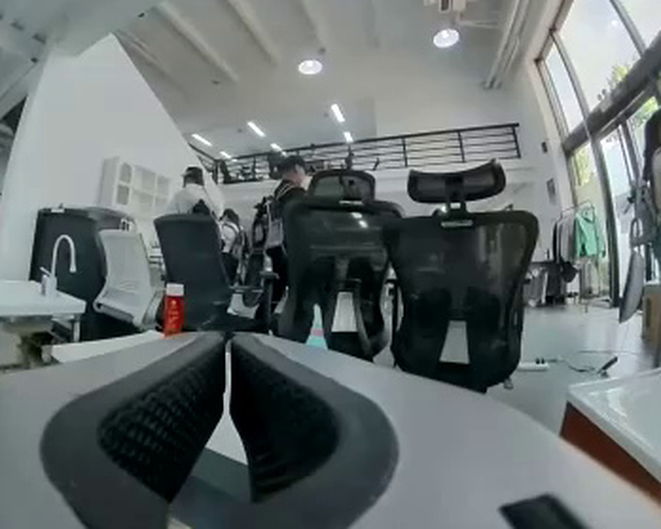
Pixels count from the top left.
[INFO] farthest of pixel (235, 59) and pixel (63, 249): pixel (235, 59)
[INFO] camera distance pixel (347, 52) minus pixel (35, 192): 4.06 metres
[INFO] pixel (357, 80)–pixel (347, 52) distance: 0.72 metres
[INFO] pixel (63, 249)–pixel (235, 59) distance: 6.22 metres
